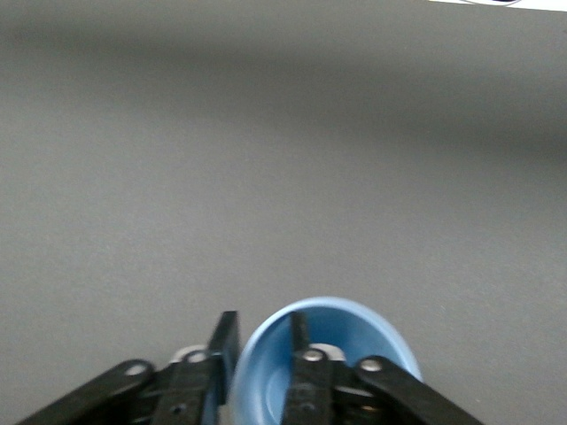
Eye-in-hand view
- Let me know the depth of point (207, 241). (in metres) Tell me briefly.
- 0.282 meters from the camera.
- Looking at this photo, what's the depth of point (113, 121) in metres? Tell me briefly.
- That's 0.328 meters.
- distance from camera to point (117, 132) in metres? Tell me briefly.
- It's roughly 0.324 meters from the lens.
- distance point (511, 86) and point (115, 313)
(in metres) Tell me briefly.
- Roughly 0.423 meters.
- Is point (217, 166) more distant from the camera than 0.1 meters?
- yes
